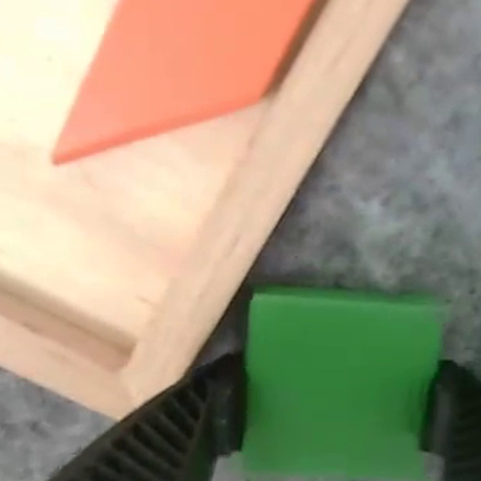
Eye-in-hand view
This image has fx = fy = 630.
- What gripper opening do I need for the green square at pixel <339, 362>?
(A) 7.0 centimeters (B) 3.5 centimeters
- B
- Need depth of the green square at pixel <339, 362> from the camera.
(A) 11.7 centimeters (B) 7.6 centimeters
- A
